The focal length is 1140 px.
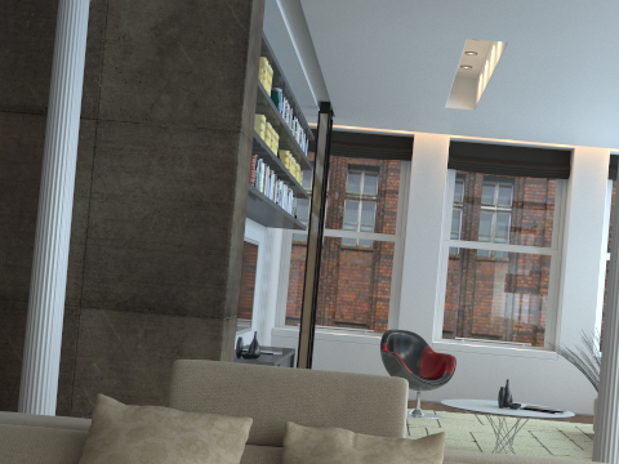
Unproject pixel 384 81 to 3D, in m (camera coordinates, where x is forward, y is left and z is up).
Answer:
(9.80, -0.65, 1.28)

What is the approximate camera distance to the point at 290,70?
9.70m

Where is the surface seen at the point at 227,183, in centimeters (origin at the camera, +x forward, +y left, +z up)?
(617, 43, 26)

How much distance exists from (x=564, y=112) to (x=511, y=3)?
386 centimetres

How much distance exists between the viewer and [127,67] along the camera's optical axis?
6239mm

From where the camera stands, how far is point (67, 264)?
6.21 m

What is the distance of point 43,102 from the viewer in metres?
6.26

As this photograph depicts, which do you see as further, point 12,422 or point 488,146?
point 488,146

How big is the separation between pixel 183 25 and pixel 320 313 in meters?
7.33

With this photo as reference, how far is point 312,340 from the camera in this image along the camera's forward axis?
12.0 meters

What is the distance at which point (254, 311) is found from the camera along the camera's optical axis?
36.3 feet

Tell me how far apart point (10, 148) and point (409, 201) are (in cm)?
715

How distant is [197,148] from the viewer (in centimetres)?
619

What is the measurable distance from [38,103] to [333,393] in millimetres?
3179

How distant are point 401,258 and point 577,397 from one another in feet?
8.35

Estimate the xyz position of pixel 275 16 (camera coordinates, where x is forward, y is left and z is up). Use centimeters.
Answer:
(776, 22, 145)

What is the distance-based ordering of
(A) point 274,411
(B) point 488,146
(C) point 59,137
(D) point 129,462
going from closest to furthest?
(D) point 129,462
(A) point 274,411
(C) point 59,137
(B) point 488,146

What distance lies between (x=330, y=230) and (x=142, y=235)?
718 centimetres

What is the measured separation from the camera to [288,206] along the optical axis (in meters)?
9.68

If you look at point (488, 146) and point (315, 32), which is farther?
point (488, 146)

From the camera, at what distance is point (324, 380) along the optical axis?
12.4 feet

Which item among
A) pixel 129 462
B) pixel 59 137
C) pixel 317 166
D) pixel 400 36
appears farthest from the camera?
pixel 317 166

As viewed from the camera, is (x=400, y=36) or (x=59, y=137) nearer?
(x=59, y=137)
